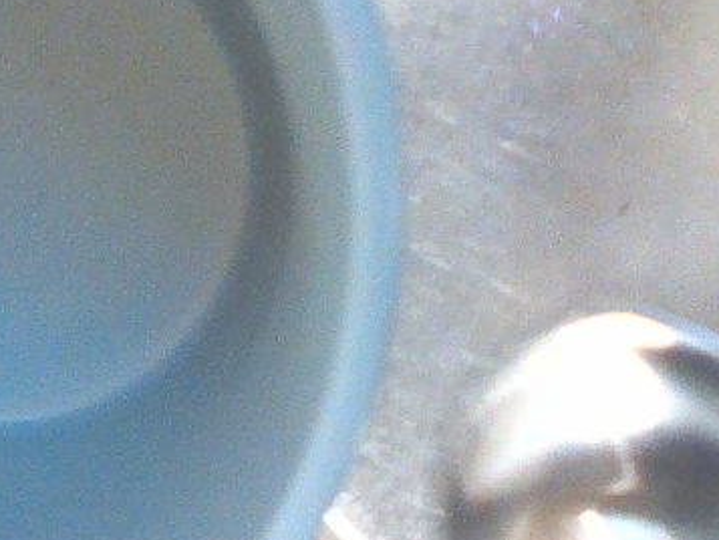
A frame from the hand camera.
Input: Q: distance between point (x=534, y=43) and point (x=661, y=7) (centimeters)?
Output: approx 1.8 centimeters
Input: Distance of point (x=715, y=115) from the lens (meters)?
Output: Depth: 0.179 meters.
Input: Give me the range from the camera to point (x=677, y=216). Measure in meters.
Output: Point (x=677, y=216) sits about 0.181 meters away.
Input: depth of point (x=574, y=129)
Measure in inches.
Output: Somewhere near 7.1 inches.
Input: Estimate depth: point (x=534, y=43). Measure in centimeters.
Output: Looks like 17.8 centimeters.
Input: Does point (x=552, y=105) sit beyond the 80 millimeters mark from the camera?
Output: Yes.
